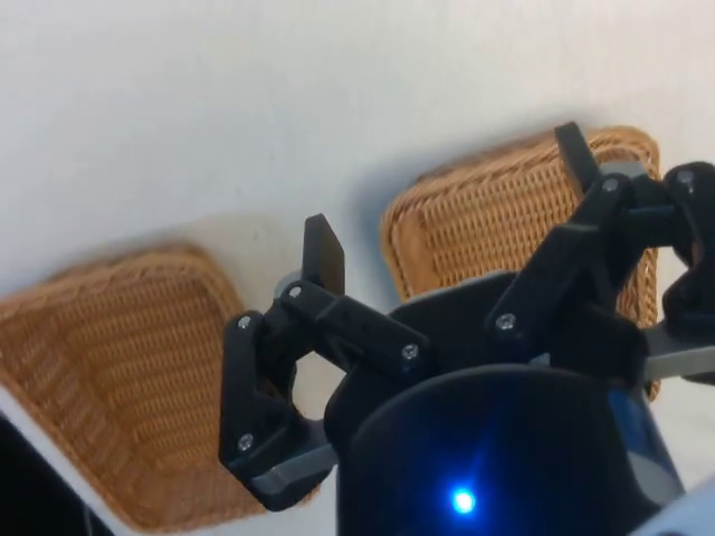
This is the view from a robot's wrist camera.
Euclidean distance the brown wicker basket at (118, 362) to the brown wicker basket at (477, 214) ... 33.1 centimeters.
